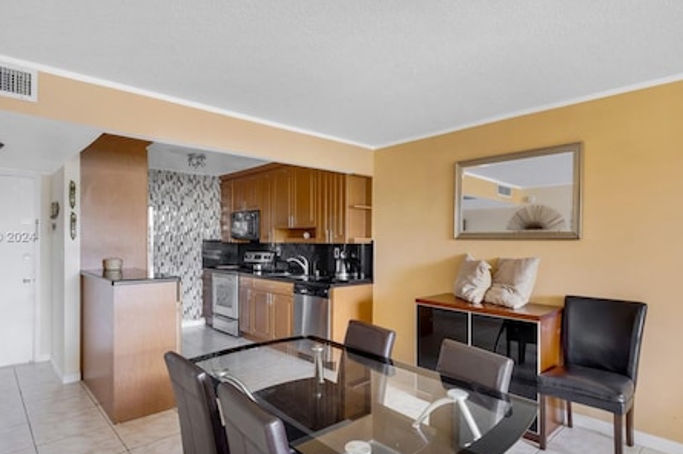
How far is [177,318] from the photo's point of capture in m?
3.18

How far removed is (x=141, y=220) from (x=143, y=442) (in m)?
2.28

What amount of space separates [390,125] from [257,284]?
272cm

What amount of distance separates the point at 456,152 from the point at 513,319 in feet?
5.40

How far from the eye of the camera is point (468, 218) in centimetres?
359

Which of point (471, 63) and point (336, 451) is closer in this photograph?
point (336, 451)

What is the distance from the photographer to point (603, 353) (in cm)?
269

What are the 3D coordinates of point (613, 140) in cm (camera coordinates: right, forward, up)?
(191, 286, 61)

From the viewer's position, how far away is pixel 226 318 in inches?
217

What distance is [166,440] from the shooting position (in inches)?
103

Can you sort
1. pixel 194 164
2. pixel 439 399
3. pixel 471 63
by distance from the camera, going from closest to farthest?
pixel 439 399, pixel 471 63, pixel 194 164

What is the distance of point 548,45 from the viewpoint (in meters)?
2.20

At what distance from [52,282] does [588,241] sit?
4959 mm

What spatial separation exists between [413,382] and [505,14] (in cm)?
182

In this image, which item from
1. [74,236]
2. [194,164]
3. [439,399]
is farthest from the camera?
[194,164]

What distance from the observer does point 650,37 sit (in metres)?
2.14

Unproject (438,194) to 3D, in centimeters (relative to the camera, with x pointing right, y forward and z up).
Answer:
(93, 386, 31)

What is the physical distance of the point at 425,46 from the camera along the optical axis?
86.5 inches

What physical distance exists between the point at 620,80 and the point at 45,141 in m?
4.06

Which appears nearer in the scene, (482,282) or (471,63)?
(471,63)

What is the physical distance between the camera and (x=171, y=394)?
3.09m

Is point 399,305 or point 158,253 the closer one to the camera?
point 399,305

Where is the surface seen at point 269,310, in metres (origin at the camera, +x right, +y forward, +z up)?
(-0.91, 4.89, -1.05)
